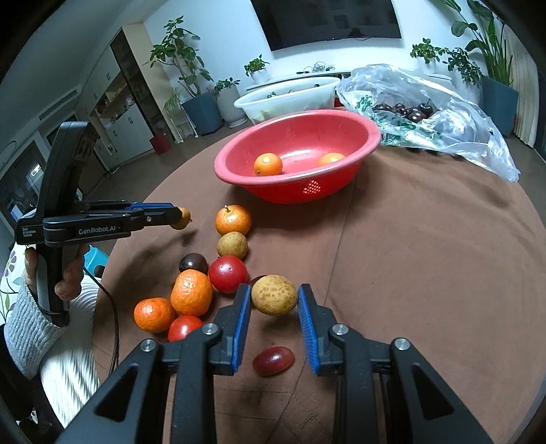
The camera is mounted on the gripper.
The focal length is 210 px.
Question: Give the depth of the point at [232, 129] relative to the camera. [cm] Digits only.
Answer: 217.6

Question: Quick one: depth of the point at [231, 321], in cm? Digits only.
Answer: 8.4

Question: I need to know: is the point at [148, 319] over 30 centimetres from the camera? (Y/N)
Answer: N

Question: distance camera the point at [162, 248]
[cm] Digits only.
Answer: 22.8

